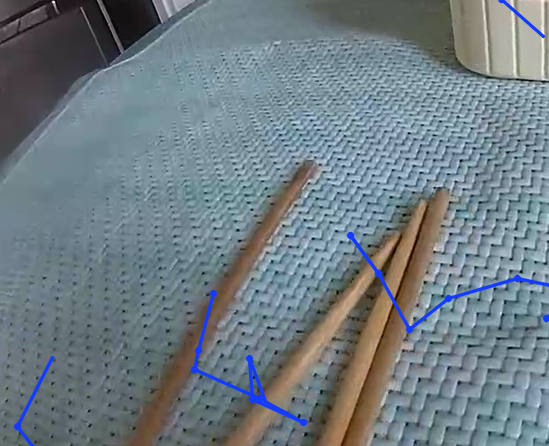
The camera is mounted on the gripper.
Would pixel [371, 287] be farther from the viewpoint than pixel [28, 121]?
nope
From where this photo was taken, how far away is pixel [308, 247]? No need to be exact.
roughly 195 millimetres
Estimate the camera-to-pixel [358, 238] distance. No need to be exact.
roughly 191 millimetres
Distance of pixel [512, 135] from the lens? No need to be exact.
roughly 214 millimetres
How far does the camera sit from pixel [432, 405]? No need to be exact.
roughly 129 millimetres
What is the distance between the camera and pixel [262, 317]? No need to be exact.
roughly 177 millimetres
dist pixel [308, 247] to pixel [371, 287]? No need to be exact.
roughly 35 millimetres
